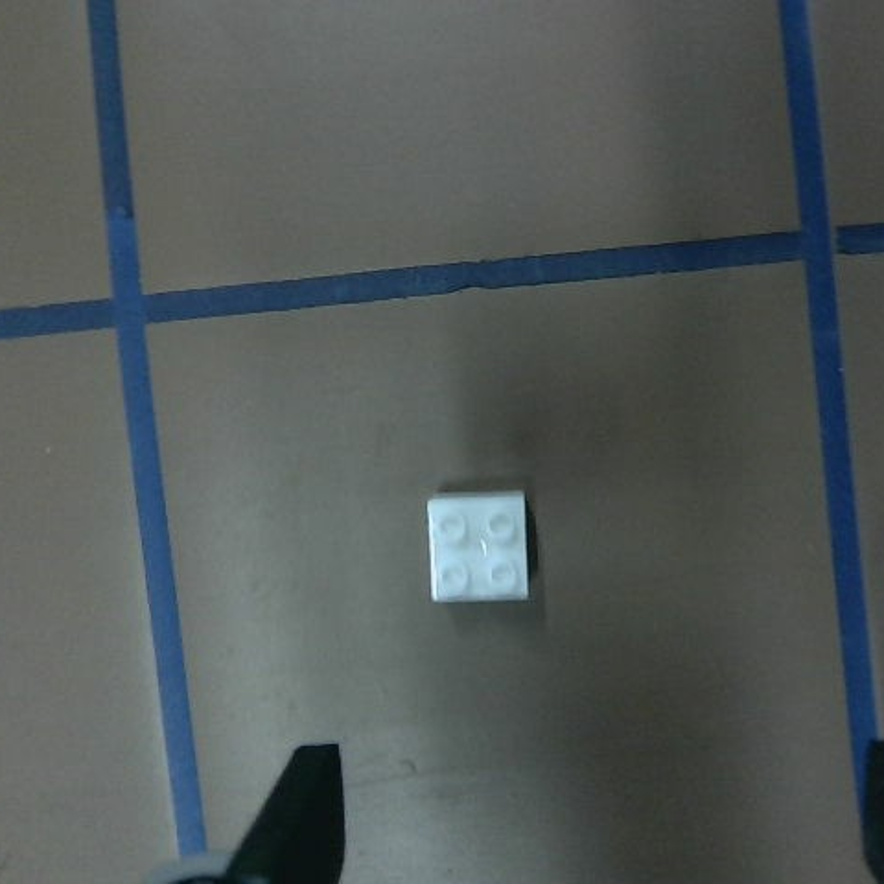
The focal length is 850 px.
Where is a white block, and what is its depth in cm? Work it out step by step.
Location: (476, 529)
Opposite edges: (475, 494), (480, 601)
Apparent size = √((480 - 475)² + (601 - 494)²) = 107 px
Physical size ≈ 3.5 cm
Distance from the camera = focal length × physical size / apparent size = 850 × 3.5 / 107 = 27.8 cm
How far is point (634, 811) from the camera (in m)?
0.307
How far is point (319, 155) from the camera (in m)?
0.296
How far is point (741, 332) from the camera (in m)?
0.299
